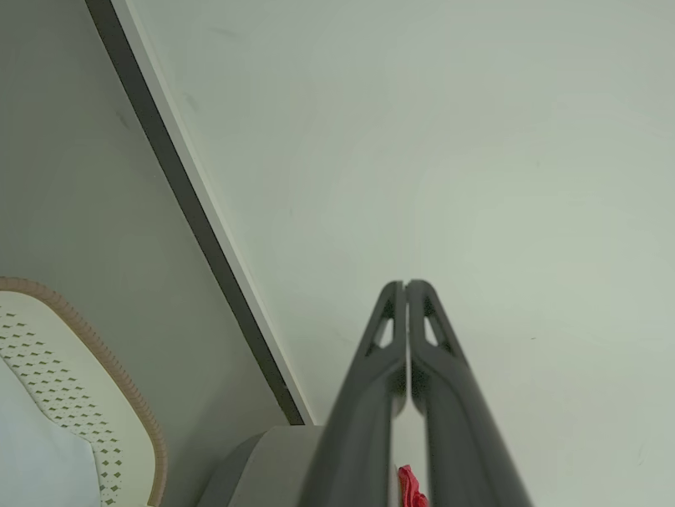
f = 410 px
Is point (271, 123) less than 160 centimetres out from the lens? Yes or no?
yes
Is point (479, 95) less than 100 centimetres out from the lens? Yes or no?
yes
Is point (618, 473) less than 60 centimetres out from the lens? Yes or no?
no
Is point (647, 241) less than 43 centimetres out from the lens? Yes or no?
no
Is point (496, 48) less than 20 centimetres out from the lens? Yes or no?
no
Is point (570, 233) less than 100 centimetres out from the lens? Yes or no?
yes
